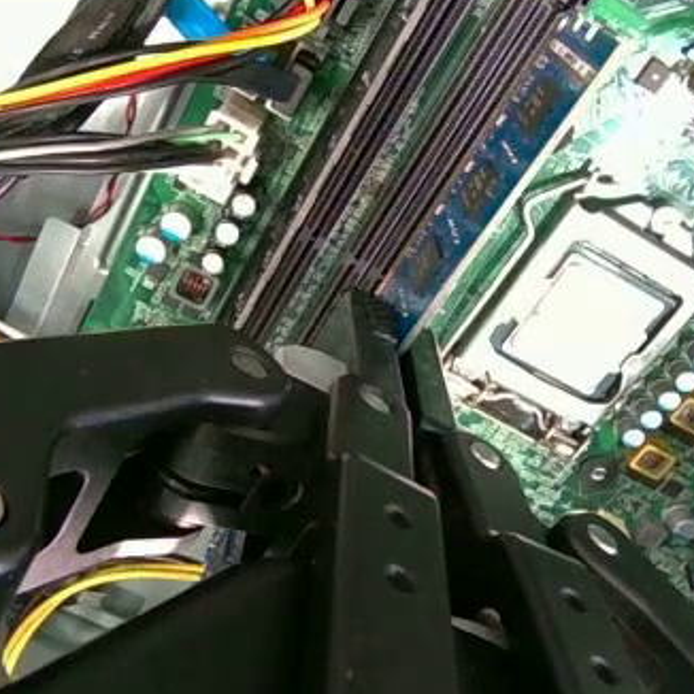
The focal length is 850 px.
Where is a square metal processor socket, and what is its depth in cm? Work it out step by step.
Pixel: (597, 299)
Opposite edges: (520, 397), (648, 233)
Size in the image = √((648 − 520)² + (397 − 233)²) = 208 px
True size ≈ 5.5 cm
Depth = focal length × true size / size in the image = 850 × 5.5 / 208 = 22.5 cm
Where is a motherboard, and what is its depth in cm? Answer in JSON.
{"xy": [652, 150], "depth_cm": 20.6}
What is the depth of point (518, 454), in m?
0.256
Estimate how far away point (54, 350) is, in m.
0.099
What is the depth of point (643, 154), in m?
0.207
